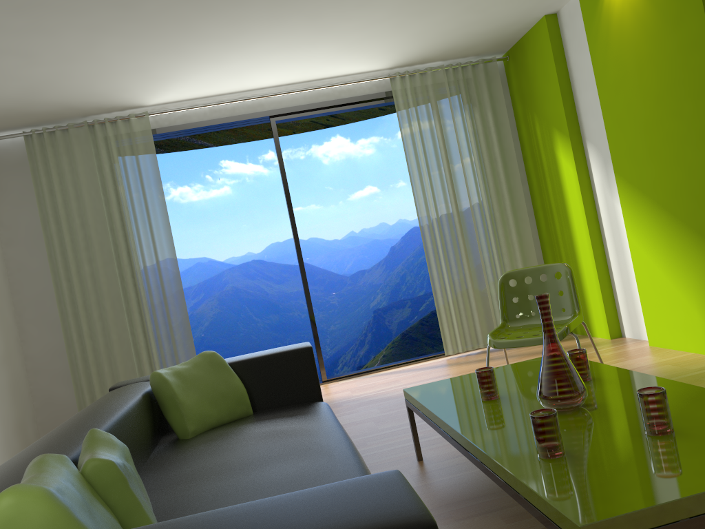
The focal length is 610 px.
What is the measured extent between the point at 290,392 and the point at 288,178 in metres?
8.92

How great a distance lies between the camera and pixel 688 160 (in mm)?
3608

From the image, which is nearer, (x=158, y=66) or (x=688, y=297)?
(x=688, y=297)

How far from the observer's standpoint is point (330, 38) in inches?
176

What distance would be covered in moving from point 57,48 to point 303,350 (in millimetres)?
2437

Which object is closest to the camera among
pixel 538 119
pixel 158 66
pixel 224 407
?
pixel 224 407

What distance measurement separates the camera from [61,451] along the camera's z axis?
1.70 m

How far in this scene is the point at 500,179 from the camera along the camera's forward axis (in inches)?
220

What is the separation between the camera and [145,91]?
4.77 metres

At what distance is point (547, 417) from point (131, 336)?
4.19m

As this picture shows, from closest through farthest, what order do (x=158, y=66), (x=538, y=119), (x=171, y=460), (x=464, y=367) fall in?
1. (x=171, y=460)
2. (x=158, y=66)
3. (x=464, y=367)
4. (x=538, y=119)

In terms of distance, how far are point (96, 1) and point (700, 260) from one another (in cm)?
375

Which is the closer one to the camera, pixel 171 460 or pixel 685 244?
pixel 171 460

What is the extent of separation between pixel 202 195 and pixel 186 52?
23.9ft

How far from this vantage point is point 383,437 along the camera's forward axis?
11.2 feet

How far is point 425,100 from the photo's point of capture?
5.50 meters

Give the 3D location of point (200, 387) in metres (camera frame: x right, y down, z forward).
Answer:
(-0.70, 0.56, 2.79)

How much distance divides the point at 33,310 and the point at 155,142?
21.6 feet

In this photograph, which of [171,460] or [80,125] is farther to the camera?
[80,125]

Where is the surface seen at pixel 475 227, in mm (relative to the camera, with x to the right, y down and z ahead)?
(1106, -332, 5497)

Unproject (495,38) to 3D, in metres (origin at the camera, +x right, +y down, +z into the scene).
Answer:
(1.22, -1.92, 5.20)

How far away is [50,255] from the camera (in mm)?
5038

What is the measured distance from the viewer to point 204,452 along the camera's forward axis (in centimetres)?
234
